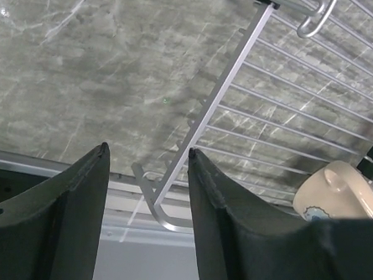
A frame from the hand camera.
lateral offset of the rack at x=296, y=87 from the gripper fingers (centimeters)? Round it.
17 centimeters right.

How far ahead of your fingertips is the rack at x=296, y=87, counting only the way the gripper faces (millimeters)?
199 millimeters.

